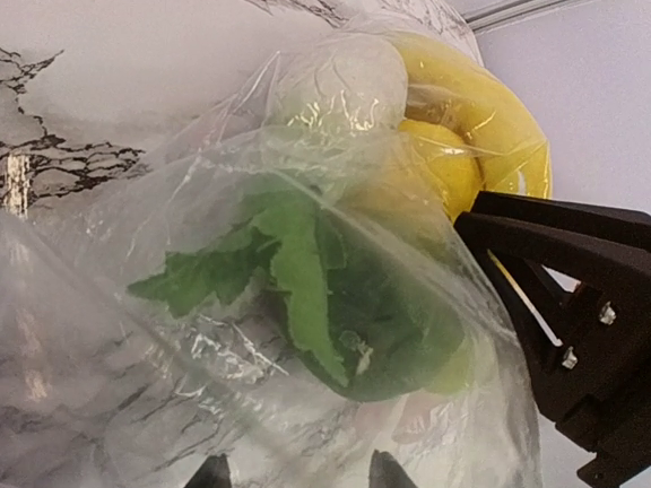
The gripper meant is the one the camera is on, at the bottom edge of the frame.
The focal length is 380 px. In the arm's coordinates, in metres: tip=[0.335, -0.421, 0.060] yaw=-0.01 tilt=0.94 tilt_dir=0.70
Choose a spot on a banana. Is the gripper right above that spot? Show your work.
Banana: at (456, 95)
Where the gripper would land: (202, 434)
Offset right in the image ~ 0.086 m
Offset up in the image ~ 0.142 m
Image right, in the arm's axes = (cos(yaw), sin(yaw)) = (cos(-0.01), sin(-0.01)) = (1.000, -0.010)
Image up, in the arm's axes = (-sin(yaw), cos(yaw)) = (0.010, 1.000)
Move = offset right * image right + offset up * image up = 0.086 * (1.000, -0.010) + 0.142 * (0.010, 1.000) = (0.087, 0.141) m
Target = tip + move = (0.335, -0.421) + (0.087, 0.141) = (0.422, -0.280) m
Length of the move = sqrt(0.087**2 + 0.141**2) = 0.166 m
Lined up (within 0.02 m)? 0.166 >= 0.02, so no
